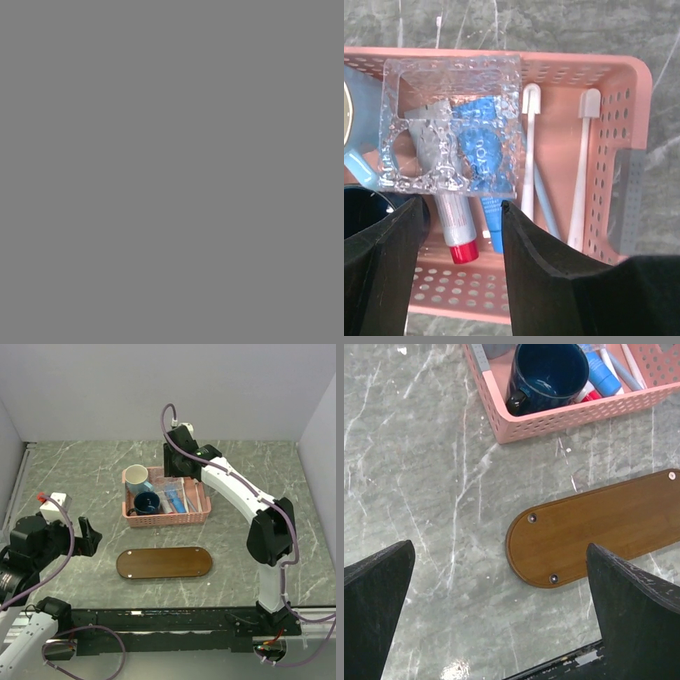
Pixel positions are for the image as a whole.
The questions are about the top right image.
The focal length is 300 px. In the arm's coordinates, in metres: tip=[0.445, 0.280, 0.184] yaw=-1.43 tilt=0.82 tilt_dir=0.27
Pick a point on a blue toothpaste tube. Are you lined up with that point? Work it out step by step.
Blue toothpaste tube: at (492, 213)
Spot straight below the gripper: (478, 185)
Error right in the picture ≈ 0.005 m
Error up in the picture ≈ -0.034 m
Picture right, in the arm's axes = (cos(yaw), sin(yaw)) = (cos(-1.43), sin(-1.43)) = (0.140, -0.990)
Picture up, in the arm's axes = (-sin(yaw), cos(yaw)) = (0.990, 0.140)
Move = error right · picture right + error up · picture up = 0.005 · (0.140, -0.990) + (-0.034) · (0.990, 0.140) = (-0.033, -0.010) m
Target = tip + move = (0.445, 0.280) + (-0.033, -0.010) = (0.412, 0.270) m
Distance to move = √((-0.033)² + (-0.010)²) = 0.034 m
Lined up (within 0.02 m)? 0.034 ≥ 0.02, so no
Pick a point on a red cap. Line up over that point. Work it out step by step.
Red cap: at (464, 252)
Spot straight below the gripper: (478, 185)
Error right in the picture ≈ -0.022 m
Error up in the picture ≈ -0.073 m
Picture right, in the arm's axes = (cos(yaw), sin(yaw)) = (cos(-1.43), sin(-1.43)) = (0.140, -0.990)
Picture up, in the arm's axes = (-sin(yaw), cos(yaw)) = (0.990, 0.140)
Move = error right · picture right + error up · picture up = -0.022 · (0.140, -0.990) + (-0.073) · (0.990, 0.140) = (-0.075, 0.012) m
Target = tip + move = (0.445, 0.280) + (-0.075, 0.012) = (0.370, 0.292) m
Distance to move = √((-0.075)² + 0.012²) = 0.076 m
Lined up before moving (within 0.02 m)? 0.076 ≥ 0.02, so no
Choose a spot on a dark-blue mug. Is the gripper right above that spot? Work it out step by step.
Dark-blue mug: at (344, 217)
Spot straight below the gripper: (478, 185)
Error right in the picture ≈ -0.133 m
Error up in the picture ≈ -0.037 m
Picture right, in the arm's axes = (cos(yaw), sin(yaw)) = (cos(-1.43), sin(-1.43)) = (0.140, -0.990)
Picture up, in the arm's axes = (-sin(yaw), cos(yaw)) = (0.990, 0.140)
Move = error right · picture right + error up · picture up = -0.133 · (0.140, -0.990) + (-0.037) · (0.990, 0.140) = (-0.055, 0.126) m
Target = tip + move = (0.445, 0.280) + (-0.055, 0.126) = (0.390, 0.406) m
Distance to move = √((-0.055)² + 0.126²) = 0.137 m
Lined up (within 0.02 m)? 0.137 ≥ 0.02, so no
